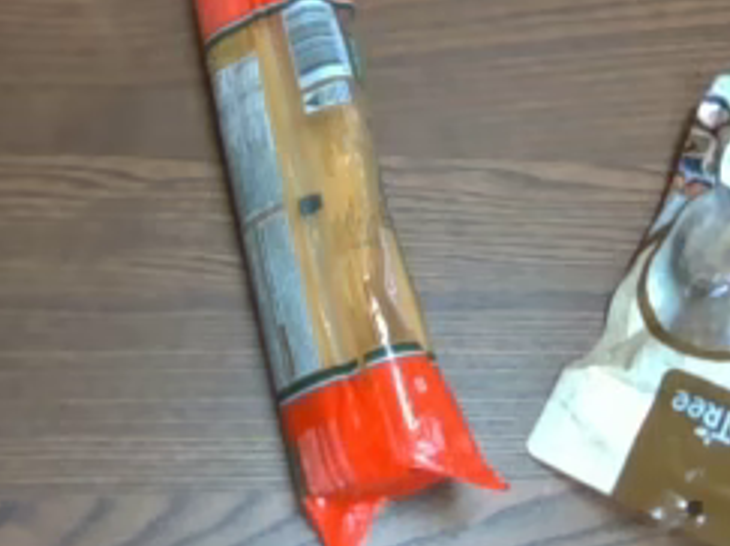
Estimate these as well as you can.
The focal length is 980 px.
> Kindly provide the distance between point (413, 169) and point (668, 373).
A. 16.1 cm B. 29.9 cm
A
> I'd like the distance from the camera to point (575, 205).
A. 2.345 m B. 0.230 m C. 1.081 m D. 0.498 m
D
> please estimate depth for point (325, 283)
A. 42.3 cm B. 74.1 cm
A
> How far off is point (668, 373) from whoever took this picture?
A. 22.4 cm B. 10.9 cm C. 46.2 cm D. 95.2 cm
C
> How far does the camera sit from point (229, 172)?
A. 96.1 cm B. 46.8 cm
B
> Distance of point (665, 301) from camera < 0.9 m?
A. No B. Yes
B
